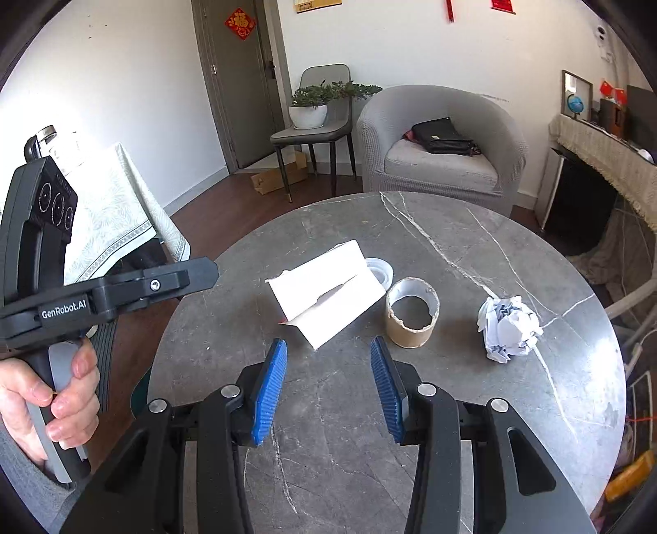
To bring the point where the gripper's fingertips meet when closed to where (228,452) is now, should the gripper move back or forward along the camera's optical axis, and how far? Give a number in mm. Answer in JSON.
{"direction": "back", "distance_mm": 79}

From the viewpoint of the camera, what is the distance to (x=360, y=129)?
2.829ft

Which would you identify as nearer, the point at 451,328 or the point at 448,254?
the point at 451,328

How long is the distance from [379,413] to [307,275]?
4.23 inches

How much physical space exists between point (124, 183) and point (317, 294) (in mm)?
624

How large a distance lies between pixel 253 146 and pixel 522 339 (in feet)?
8.92

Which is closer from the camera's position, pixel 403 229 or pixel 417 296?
pixel 417 296

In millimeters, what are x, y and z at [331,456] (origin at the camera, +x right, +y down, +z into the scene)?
(2, 113, 130)

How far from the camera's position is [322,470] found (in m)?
0.12

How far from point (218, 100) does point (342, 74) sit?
1.27 meters

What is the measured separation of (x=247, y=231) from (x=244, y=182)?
0.86 meters

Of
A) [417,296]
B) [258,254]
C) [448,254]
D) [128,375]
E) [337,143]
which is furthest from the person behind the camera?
[337,143]

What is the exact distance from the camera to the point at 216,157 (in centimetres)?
201.4

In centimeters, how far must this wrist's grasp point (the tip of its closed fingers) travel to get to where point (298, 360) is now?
6.6

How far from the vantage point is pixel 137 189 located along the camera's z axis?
494mm

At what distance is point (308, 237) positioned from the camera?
0.30 m

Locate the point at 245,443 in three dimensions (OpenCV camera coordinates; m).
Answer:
(-0.026, 0.052, 0.063)

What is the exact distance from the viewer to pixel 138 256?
2.089ft

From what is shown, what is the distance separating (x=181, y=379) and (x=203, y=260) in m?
0.12

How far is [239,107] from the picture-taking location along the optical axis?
1.93 m

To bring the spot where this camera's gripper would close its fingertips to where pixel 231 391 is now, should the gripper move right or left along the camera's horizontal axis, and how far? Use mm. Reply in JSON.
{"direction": "left", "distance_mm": 34}

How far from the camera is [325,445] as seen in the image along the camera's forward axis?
13.5cm

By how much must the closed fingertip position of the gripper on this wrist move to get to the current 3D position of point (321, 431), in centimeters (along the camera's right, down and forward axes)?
(-0.5, 6.5, 1.4)

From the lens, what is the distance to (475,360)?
162 millimetres

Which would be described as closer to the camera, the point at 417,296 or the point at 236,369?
the point at 236,369

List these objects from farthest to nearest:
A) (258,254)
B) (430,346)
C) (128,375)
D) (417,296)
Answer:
(128,375) → (258,254) → (417,296) → (430,346)

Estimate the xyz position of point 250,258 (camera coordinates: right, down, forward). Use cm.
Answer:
(-9.0, -2.1, 28.4)
